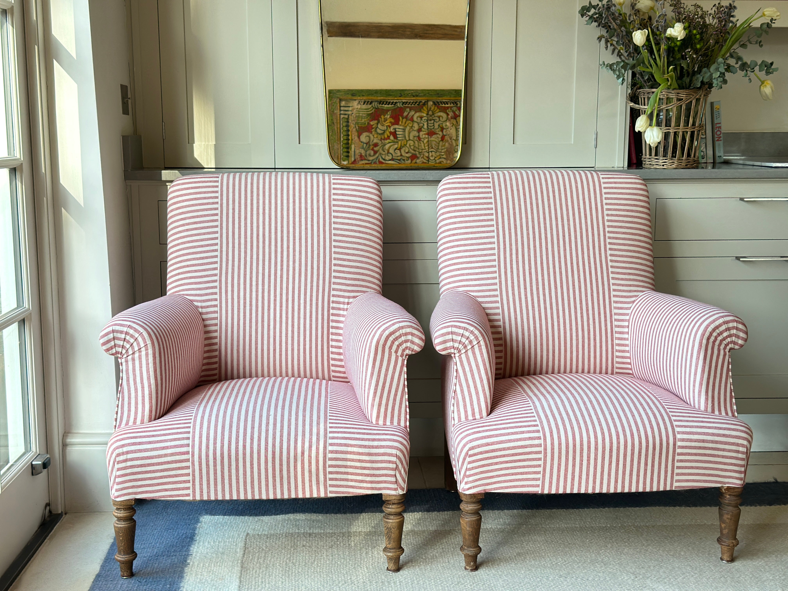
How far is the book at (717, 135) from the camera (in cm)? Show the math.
Edges: (715, 101), (719, 162)
Actual size ~ 22.8 cm
Size in the image = sqrt((719 - 715)**2 + (162 - 101)**2) = 61 px
Focal length ~ 690 px
Distance = focal length * actual size / size in the image = 690 * 22.8 / 61 = 257.9 cm
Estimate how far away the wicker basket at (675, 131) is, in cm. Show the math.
Edges: (629, 104), (706, 104)
Actual size ~ 24.5 cm
Size in the image = 706 - 629 = 77 px
Distance = focal length * actual size / size in the image = 690 * 24.5 / 77 = 219.5 cm
